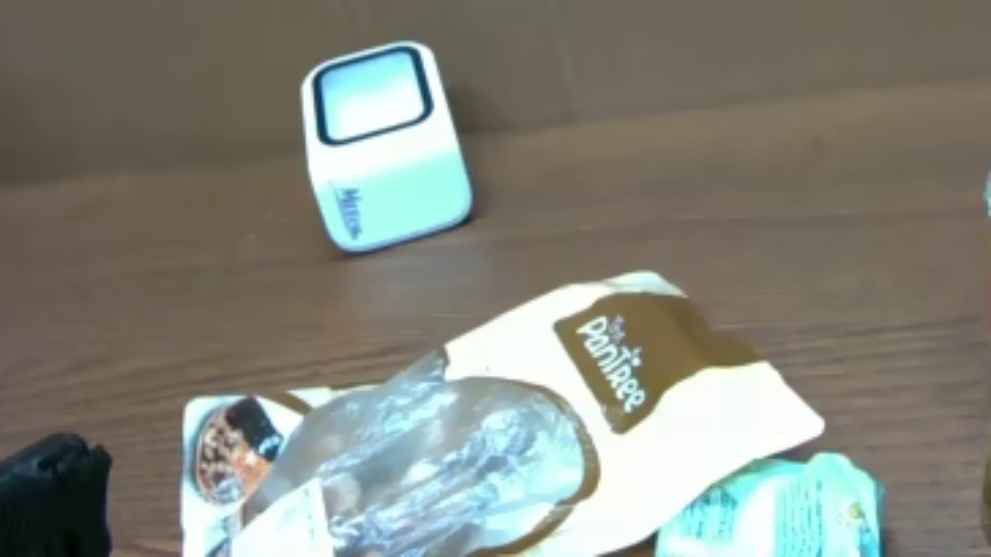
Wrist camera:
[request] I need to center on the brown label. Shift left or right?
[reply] right
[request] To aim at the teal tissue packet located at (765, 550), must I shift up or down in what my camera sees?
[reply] down
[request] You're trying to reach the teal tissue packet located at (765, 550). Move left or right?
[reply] right
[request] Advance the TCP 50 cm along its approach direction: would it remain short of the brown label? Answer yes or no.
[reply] no
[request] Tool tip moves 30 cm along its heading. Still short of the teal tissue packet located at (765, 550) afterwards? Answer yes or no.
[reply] no
